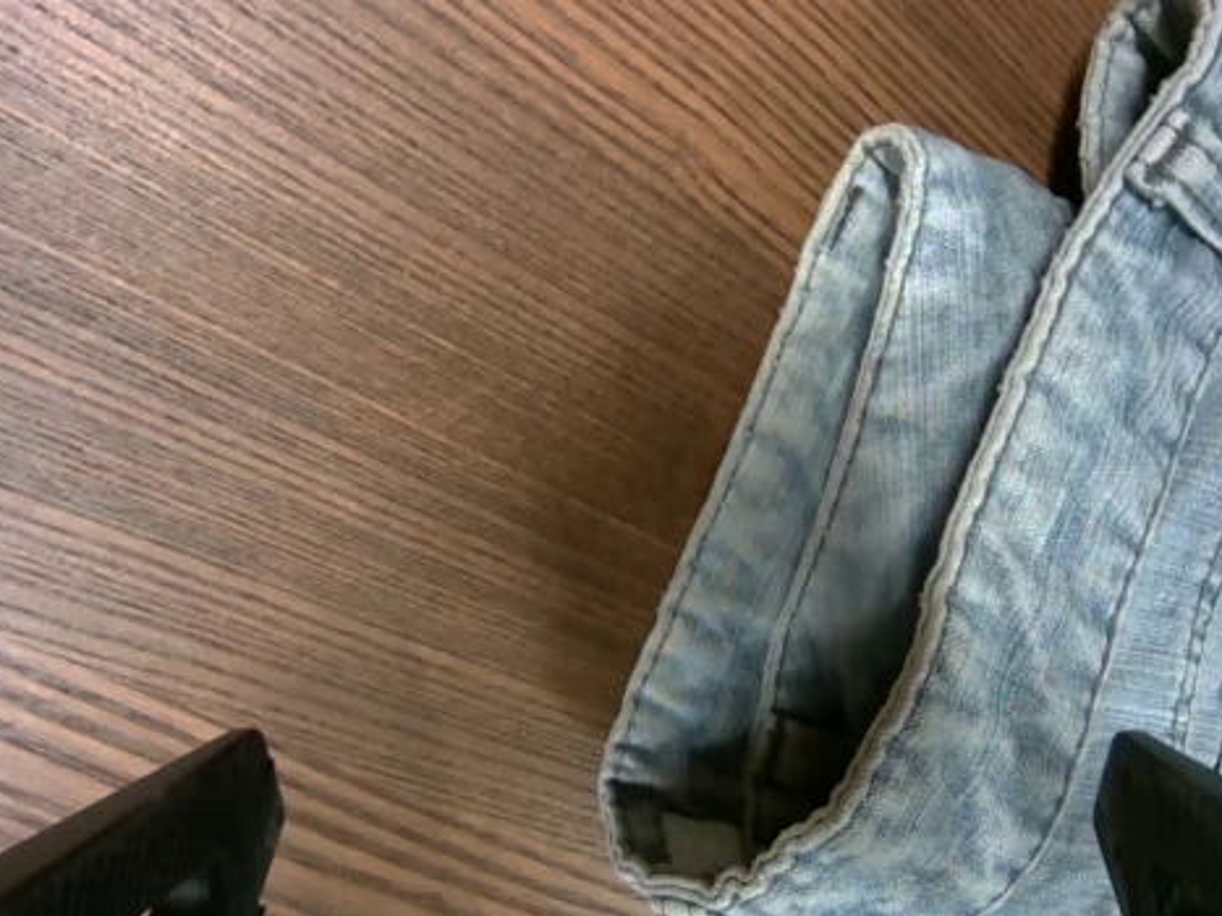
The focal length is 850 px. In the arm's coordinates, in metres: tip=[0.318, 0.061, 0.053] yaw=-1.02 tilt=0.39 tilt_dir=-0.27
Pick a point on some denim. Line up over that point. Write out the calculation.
Denim: pixel (1116, 501)
Spot straight below the gripper: (585, 584)
Offset right in the image ~ 0.082 m
Offset up in the image ~ 0.020 m
Image right, in the arm's axes = (cos(yaw), sin(yaw)) = (cos(-1.02), sin(-1.02)) = (0.523, -0.852)
Image up, in the arm's axes = (-sin(yaw), cos(yaw)) = (0.852, 0.523)
Move = offset right * image right + offset up * image up = 0.082 * (0.523, -0.852) + 0.020 * (0.852, 0.523) = (0.060, -0.059) m
Target = tip + move = (0.318, 0.061) + (0.060, -0.059) = (0.378, 0.002) m
Distance to move = sqrt(0.060**2 + (-0.059)**2) = 0.084 m
Lined up already (within 0.02 m)? 0.084 >= 0.02, so no
